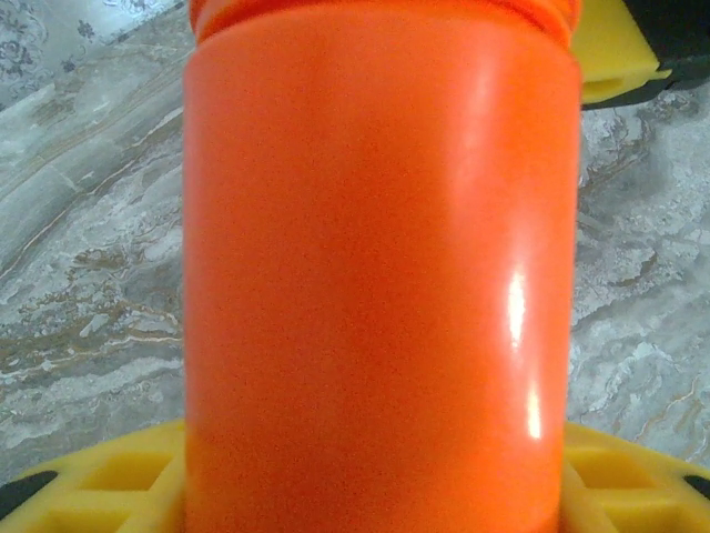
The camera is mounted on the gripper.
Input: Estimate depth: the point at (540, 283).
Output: 2.1 inches
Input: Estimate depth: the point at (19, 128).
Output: 12.4 inches
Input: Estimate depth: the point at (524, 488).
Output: 2.1 inches
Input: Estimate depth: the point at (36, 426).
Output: 8.2 inches
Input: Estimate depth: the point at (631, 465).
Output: 2.6 inches
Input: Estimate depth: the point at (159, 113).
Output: 12.6 inches
